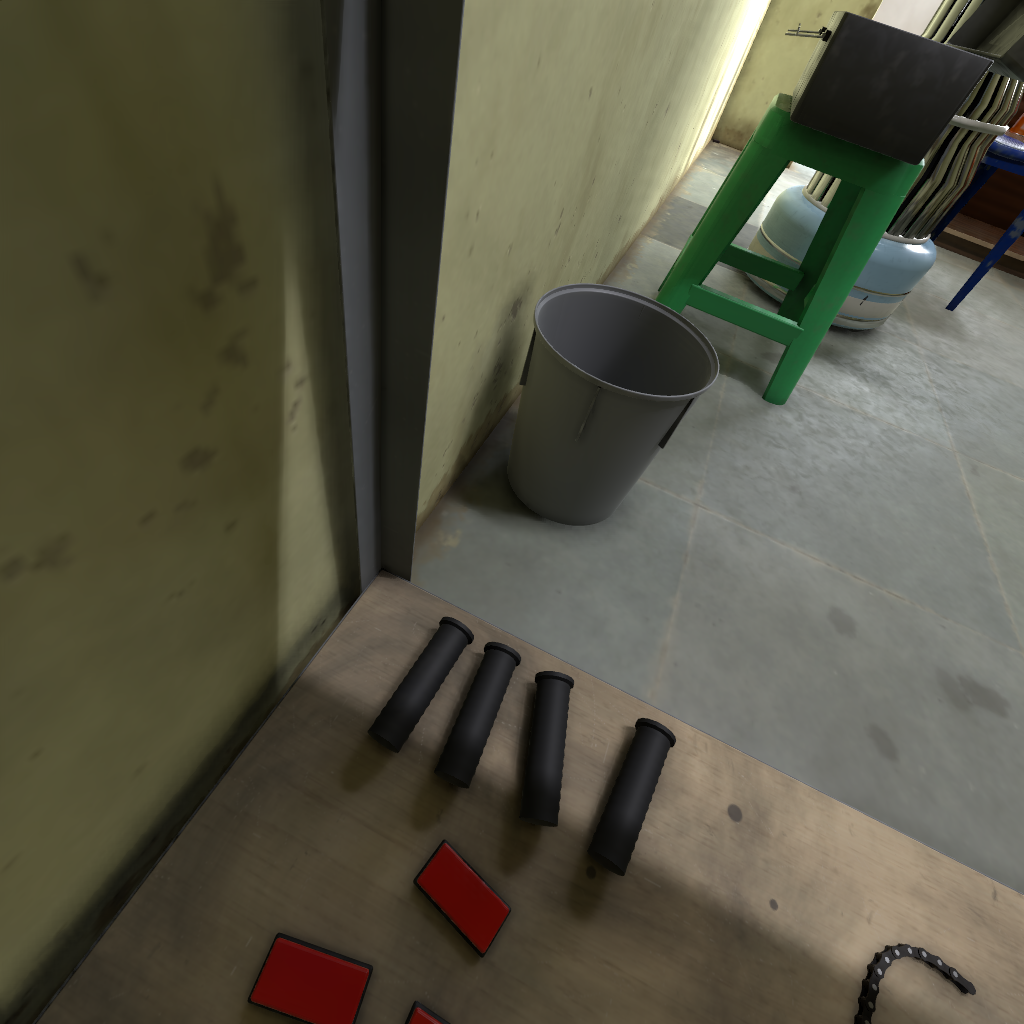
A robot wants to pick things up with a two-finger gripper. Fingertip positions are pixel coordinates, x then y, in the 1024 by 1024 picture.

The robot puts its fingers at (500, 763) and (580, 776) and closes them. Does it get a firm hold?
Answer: Yes

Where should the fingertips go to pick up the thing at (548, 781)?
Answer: [[514, 742], [569, 753]]

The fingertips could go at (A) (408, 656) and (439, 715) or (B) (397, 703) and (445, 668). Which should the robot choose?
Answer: A

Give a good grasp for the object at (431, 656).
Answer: [[398, 671], [446, 700]]

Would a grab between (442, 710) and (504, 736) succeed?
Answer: Yes

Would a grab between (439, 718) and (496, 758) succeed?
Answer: Yes

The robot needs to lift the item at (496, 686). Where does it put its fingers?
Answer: [[450, 702], [503, 726]]

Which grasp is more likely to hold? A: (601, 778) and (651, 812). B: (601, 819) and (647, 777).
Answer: A

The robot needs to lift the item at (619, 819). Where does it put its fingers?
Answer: [[601, 775], [654, 811]]

